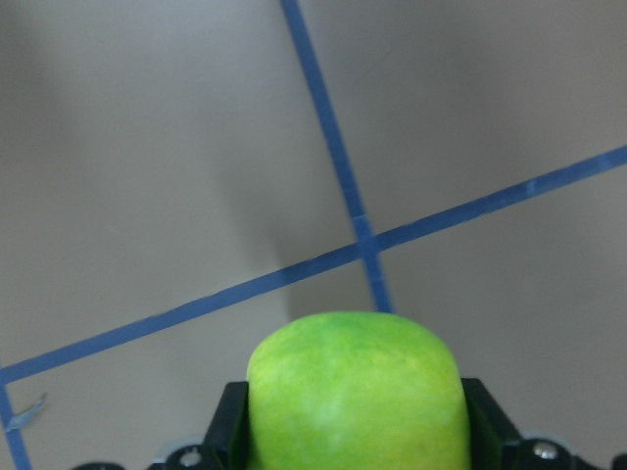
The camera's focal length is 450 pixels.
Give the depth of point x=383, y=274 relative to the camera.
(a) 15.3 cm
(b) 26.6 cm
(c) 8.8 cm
b

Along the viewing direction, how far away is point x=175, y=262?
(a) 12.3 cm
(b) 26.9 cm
b

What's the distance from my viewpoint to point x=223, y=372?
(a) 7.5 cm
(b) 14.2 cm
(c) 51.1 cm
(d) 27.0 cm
d

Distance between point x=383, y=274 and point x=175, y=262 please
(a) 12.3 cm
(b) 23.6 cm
a

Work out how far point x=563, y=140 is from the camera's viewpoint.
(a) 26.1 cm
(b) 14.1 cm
a

